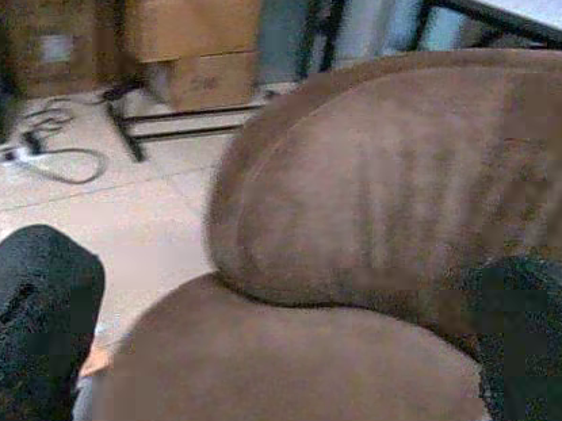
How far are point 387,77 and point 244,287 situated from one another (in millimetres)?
328

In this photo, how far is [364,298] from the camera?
2.511 feet

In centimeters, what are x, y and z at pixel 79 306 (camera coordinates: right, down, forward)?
(-3.2, 1.5, 8.5)

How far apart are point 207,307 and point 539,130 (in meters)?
0.460

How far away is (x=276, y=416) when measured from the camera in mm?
576

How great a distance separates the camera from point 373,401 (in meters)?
0.622

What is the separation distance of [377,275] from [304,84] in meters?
0.271

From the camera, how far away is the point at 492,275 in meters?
0.097

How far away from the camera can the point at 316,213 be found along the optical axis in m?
0.694

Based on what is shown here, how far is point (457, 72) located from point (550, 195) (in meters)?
0.188

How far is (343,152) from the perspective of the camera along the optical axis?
2.245ft

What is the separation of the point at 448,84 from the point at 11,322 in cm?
70.2

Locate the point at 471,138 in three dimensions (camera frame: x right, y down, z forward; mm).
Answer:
(233, -87, 690)

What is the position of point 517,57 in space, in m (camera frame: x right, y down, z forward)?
(0.299, -0.193, 0.718)

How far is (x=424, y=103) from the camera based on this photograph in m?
0.697

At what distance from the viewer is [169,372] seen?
2.012 feet

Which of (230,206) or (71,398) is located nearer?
(71,398)

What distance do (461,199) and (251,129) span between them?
0.904ft

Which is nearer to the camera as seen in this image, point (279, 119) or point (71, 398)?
point (71, 398)

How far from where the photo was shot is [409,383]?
660 millimetres

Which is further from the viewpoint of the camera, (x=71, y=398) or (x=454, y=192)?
(x=454, y=192)
